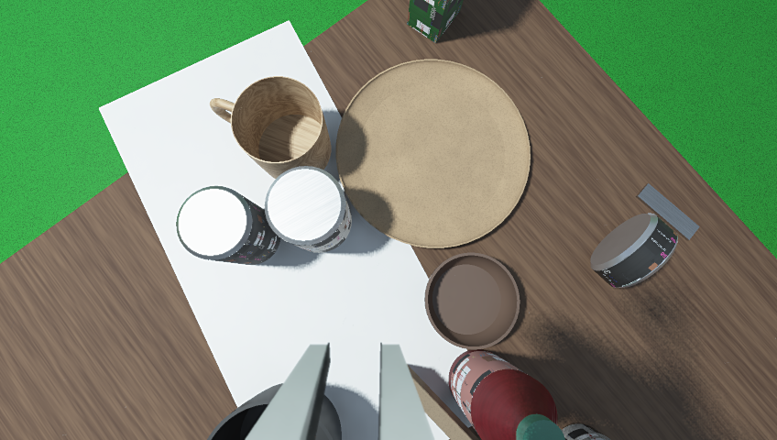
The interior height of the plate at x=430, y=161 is 1.3 cm.
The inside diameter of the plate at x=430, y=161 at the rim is 22.5 cm.
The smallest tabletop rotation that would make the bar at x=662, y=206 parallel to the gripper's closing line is 42°.
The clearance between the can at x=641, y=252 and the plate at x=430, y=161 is 10.3 cm.
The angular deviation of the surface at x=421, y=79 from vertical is 74°.
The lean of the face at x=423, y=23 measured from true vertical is 0°.
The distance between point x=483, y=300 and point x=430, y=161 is 17.2 cm.
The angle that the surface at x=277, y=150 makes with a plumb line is 90°.
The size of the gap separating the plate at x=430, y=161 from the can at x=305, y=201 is 0.4 cm.
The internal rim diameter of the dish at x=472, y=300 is 9.6 cm.
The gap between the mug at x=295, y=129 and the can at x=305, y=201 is 1.1 cm.
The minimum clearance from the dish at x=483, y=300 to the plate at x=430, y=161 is 1.2 cm.
